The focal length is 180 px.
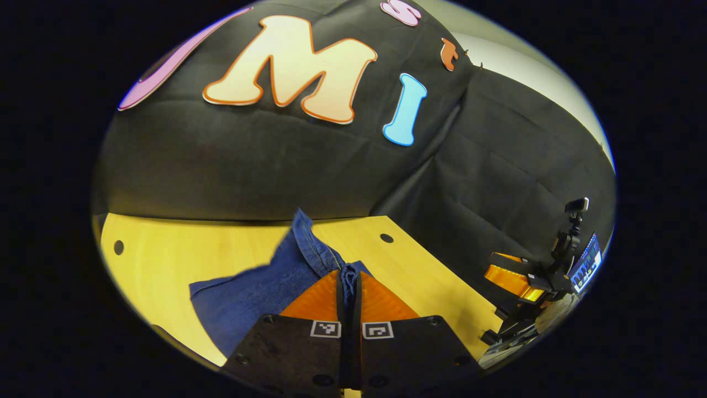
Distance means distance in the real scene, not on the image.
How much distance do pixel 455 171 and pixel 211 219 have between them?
1.088 m

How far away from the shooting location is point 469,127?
0.769 m

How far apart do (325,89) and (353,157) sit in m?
0.230

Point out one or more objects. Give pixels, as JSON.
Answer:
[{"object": "yellow wooden table", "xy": [177, 249]}]

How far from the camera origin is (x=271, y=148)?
0.335 meters

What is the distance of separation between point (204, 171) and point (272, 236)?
0.847ft

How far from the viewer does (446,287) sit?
0.481 m

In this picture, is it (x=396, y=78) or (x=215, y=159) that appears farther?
(x=396, y=78)

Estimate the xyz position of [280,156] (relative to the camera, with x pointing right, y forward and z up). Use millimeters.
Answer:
(-162, 358, 115)

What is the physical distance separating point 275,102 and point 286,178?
20.7 centimetres

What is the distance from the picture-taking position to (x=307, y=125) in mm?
348

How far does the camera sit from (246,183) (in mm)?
347

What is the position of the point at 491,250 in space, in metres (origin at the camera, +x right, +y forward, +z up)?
(0.819, 0.776, -0.323)

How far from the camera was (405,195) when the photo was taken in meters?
0.847

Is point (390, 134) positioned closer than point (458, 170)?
Yes

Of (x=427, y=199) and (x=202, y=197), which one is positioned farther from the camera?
(x=427, y=199)

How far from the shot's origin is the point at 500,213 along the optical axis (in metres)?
0.755

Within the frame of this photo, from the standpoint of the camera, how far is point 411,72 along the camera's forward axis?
0.409m
